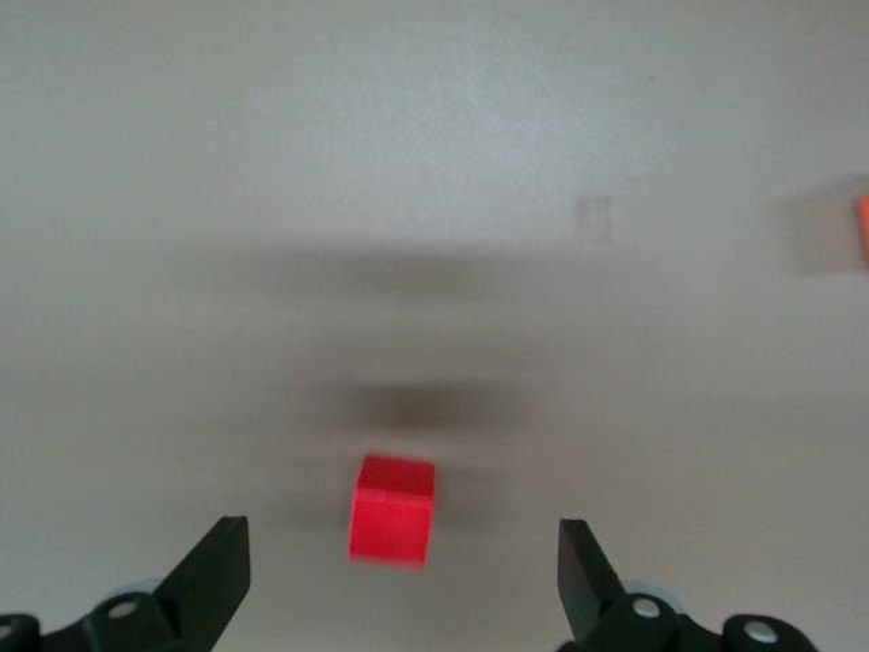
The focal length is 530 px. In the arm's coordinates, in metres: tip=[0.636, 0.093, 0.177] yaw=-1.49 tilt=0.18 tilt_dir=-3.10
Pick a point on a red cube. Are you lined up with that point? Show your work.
Red cube: at (394, 496)
Going straight down, the gripper lands at: (423, 354)
Gap right in the picture ≈ -0.018 m
Gap up in the picture ≈ -0.071 m
Picture right, in the arm's axes = (cos(yaw), sin(yaw)) = (cos(-1.49), sin(-1.49)) = (0.081, -0.997)
Picture up, in the arm's axes = (-sin(yaw), cos(yaw)) = (0.997, 0.081)
Move = gap right × picture right + gap up × picture up = -0.018 × (0.081, -0.997) + (-0.071) × (0.997, 0.081) = (-0.072, 0.012) m
New position = tip + move = (0.636, 0.093) + (-0.072, 0.012) = (0.564, 0.105) m
Distance to move = √((-0.072)² + 0.012²) = 0.073 m
Lined up (within 0.02 m)? 0.073 ≥ 0.02, so no
